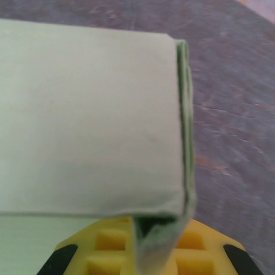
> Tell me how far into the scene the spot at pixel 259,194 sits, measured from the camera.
Depth: 142 mm.
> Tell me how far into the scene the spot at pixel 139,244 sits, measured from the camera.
Depth: 64 mm.
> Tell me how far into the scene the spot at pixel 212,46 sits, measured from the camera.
Depth: 250 mm.
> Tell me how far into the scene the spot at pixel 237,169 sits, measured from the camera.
Depth: 152 mm.
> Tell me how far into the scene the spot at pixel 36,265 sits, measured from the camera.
Depth: 109 mm.
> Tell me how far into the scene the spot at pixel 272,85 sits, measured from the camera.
Depth: 216 mm.
